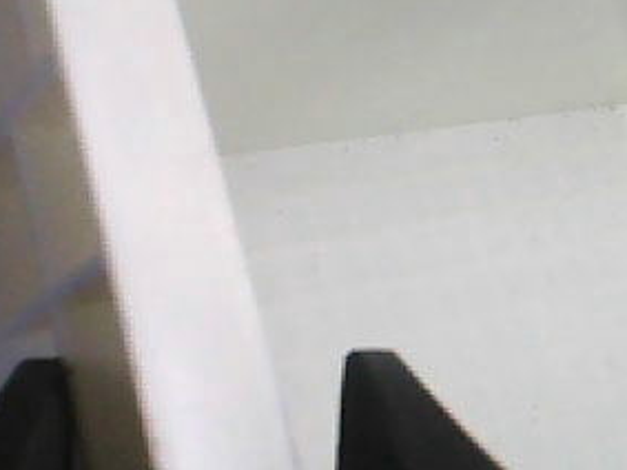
Give me the range from the camera to the surface at (12, 276). Give it in centimetres. Just the number.
13.9

closest to cam between the surface at (528, 229) and the surface at (171, 127)?
surface at (171, 127)

From the camera's point of view, which is nearer: the surface at (249, 433) or the surface at (528, 238)?
surface at (249, 433)

depth from camera for the surface at (444, 182)
Give it in centimetres. Just the number.
39.8

I want to know how far the surface at (12, 276) is from the surface at (444, 182). Give it in centimetres. Just the number.
27.4

Would you say the surface at (371, 298) lies more than 60 cm from where the camera is? Reply YES or NO.
NO

So how far is the surface at (371, 298) from the surface at (528, 238), in centimetres? Just the number.
7.1

need distance the surface at (249, 433) to the surface at (528, 229)
Give it in centimetres. Just the number.
31.6

